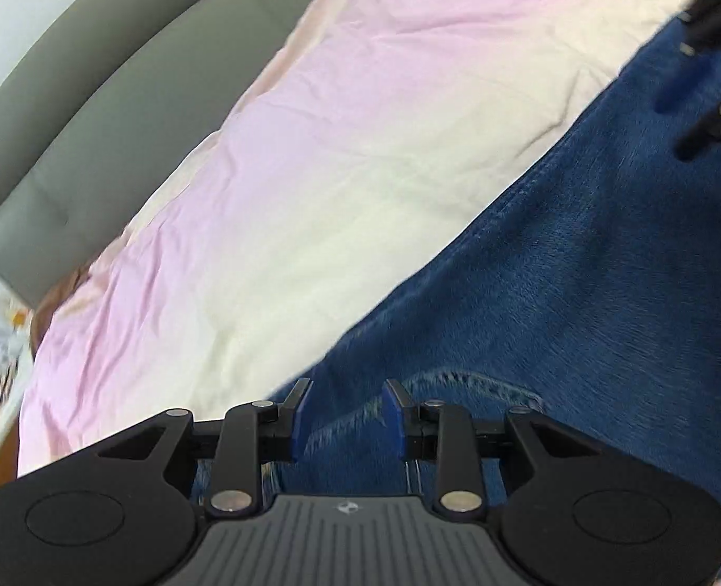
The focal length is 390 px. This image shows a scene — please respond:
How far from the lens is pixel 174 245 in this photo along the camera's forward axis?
476mm

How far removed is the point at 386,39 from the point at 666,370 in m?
0.547

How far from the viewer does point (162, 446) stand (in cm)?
7.5

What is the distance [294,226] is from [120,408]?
286 millimetres

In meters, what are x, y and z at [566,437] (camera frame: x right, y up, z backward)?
(0.050, -0.035, -0.080)

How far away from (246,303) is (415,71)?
340 mm

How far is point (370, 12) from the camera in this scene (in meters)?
0.516

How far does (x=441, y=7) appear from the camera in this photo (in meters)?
0.449

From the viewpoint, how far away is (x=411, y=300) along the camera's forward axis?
0.250 m

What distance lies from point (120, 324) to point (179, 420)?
0.455m

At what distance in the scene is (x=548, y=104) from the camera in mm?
295

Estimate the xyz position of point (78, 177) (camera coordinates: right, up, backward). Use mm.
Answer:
(-632, 263, -679)

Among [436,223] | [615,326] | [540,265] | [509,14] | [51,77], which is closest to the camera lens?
[615,326]

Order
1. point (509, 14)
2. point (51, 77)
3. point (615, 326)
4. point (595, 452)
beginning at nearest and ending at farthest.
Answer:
point (595, 452)
point (615, 326)
point (509, 14)
point (51, 77)

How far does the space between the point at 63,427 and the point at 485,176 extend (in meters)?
0.619

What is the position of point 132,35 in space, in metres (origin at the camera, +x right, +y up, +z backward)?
(-0.501, 0.577, -0.612)

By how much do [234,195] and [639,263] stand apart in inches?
17.02

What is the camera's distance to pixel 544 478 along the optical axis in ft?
0.207

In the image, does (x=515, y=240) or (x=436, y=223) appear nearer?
(x=515, y=240)

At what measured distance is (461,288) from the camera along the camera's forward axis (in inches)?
9.65

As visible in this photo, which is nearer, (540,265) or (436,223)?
(540,265)

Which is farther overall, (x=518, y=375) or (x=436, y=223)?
(x=436, y=223)

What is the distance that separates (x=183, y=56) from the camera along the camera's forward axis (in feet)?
2.136
